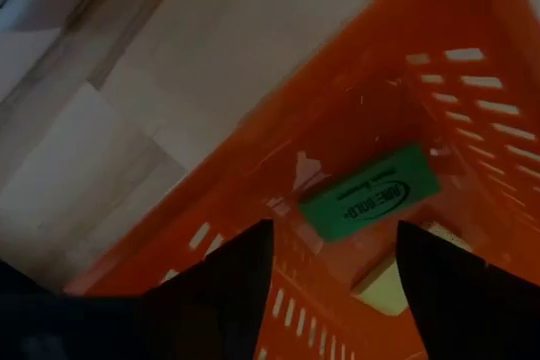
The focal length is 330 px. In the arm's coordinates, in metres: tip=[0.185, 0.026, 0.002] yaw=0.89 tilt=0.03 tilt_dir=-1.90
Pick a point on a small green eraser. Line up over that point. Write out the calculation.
Small green eraser: pixel (395, 181)
Going straight down, the gripper lands at: (338, 224)
Error right in the picture ~ 0.019 m
Error up in the picture ~ 0.018 m
Picture right, in the arm's axes = (cos(yaw), sin(yaw)) = (cos(0.89), sin(0.89)) = (0.629, 0.777)
Picture up, in the arm's axes = (-sin(yaw), cos(yaw)) = (-0.777, 0.629)
Move = error right * picture right + error up * picture up = 0.019 * (0.629, 0.777) + 0.018 * (-0.777, 0.629) = (-0.002, 0.026) m
Goal = tip + move = (0.185, 0.026) + (-0.002, 0.026) = (0.183, 0.052) m
Length of the move = sqrt((-0.002)**2 + 0.026**2) = 0.026 m
Lined up before the move (within 0.02 m)? 0.026 >= 0.02, so no
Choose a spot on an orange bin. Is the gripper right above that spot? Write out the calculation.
Orange bin: pixel (438, 75)
Going straight down, the gripper lands at: (338, 224)
Error right in the picture ~ 0.025 m
Error up in the picture ~ 0.053 m
Picture right, in the arm's axes = (cos(yaw), sin(yaw)) = (cos(0.89), sin(0.89)) = (0.629, 0.777)
Picture up, in the arm's axes = (-sin(yaw), cos(yaw)) = (-0.777, 0.629)
Move = error right * picture right + error up * picture up = 0.025 * (0.629, 0.777) + 0.053 * (-0.777, 0.629) = (-0.025, 0.053) m
Goal = tip + move = (0.185, 0.026) + (-0.025, 0.053) = (0.160, 0.079) m
Length of the move = sqrt((-0.025)**2 + 0.053**2) = 0.059 m
Lined up (within 0.02 m)? 0.059 >= 0.02, so no
